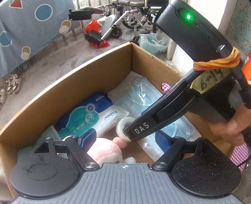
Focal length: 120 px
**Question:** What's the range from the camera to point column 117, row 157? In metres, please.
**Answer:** Roughly 0.156 metres

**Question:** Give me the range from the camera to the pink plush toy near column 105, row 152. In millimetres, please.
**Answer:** Roughly 149 millimetres

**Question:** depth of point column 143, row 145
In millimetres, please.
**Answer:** Roughly 218 millimetres

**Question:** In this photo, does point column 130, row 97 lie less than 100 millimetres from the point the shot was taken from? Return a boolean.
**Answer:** False

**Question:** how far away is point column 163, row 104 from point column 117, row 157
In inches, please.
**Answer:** Roughly 4.4 inches

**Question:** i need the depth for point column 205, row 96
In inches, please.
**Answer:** Roughly 3.1 inches

